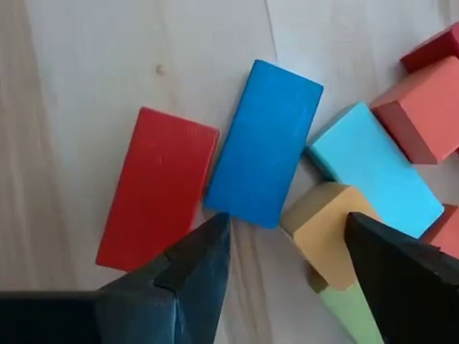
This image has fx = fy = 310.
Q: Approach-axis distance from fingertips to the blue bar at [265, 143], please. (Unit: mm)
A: 13 mm
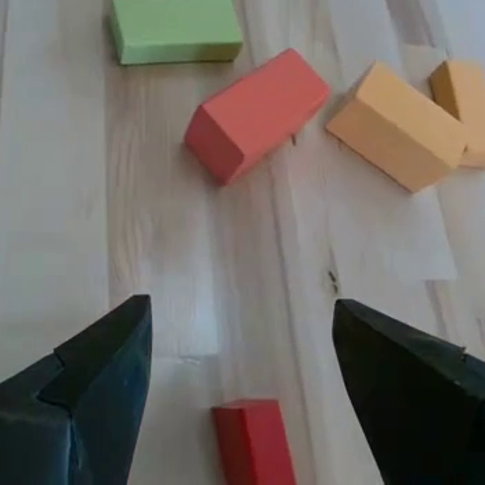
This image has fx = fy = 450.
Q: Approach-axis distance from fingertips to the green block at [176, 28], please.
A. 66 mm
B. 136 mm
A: B
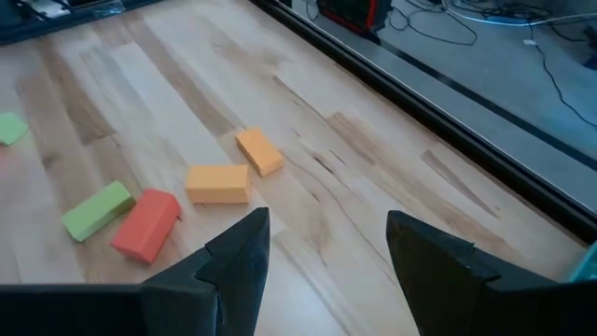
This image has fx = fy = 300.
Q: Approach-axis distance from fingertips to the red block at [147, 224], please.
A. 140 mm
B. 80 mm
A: A
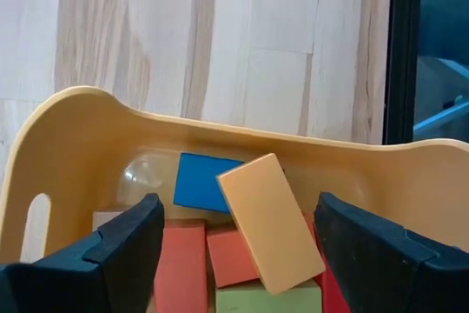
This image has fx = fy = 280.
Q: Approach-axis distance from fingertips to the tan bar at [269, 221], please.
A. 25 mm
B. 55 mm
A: A
